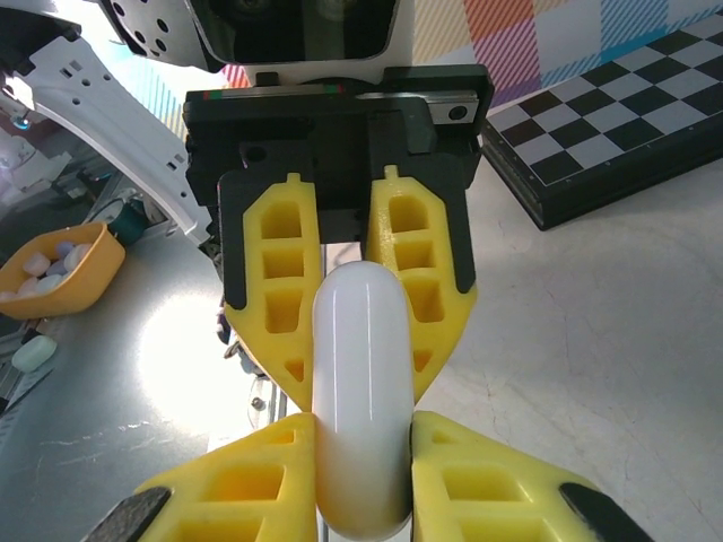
the case seen at column 362, row 384 depth estimate: 85 mm
pixel column 312, row 489 camera depth: 66 mm
lens-to-pixel column 592, row 314 distance: 382 mm
depth gap pixel column 60, row 324 vs pixel column 693, row 305: 372 mm
